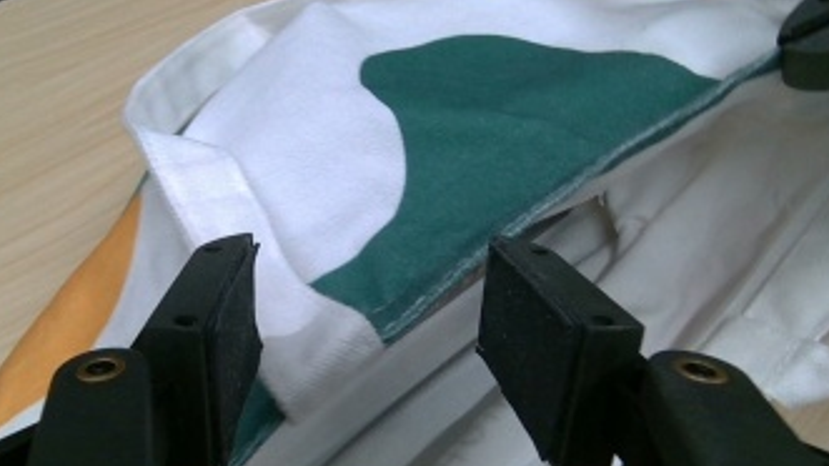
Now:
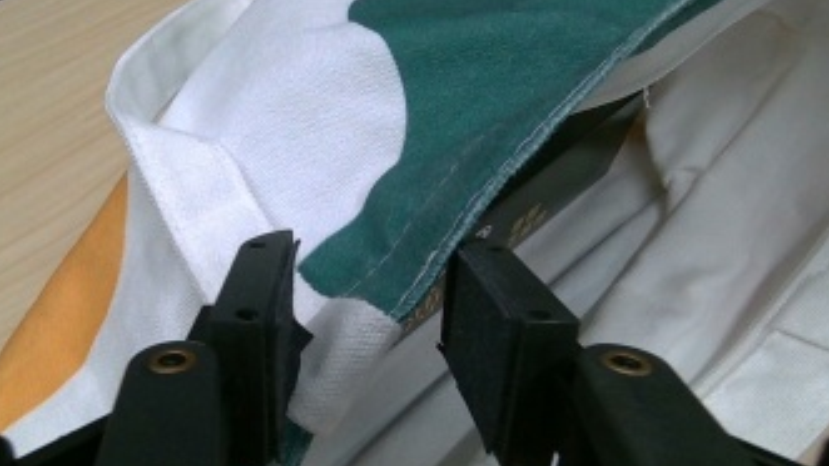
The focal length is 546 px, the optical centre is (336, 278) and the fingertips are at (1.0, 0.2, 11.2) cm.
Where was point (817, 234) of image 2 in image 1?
[734, 284]
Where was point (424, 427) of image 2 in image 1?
[394, 434]
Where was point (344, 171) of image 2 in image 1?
[346, 216]
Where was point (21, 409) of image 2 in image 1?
[23, 403]
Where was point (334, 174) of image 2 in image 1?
[336, 217]
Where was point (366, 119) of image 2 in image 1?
[371, 175]
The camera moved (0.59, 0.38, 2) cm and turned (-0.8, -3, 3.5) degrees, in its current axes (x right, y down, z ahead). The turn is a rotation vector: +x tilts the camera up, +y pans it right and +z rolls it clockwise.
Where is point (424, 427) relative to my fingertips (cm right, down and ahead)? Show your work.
In image 1: (394, 434)
Lens distortion: small
Without the rotation = (394, 434) rotated by (0.8, 3, -3.5) degrees = (432, 422)
Parallax in x = 432 - 424 = 8 px, too small to triangulate
Estimated depth ≈ 17.0 cm
Right of the camera = (x - centre x) · depth / focal length = (424 - 336) · 17.0 / 546 = 2.7 cm
Down from the camera = (y - centre y) · depth / focal length = (427 - 278) · 17.0 / 546 = 4.6 cm
From the fingertips = (right, down, depth) - fingertips = (2.7, 4.6, 17.0) - (1.0, 0.2, 11.2) = (1.7, 4.4, 5.8) cm
Would the fingertips close on that exact spot? no
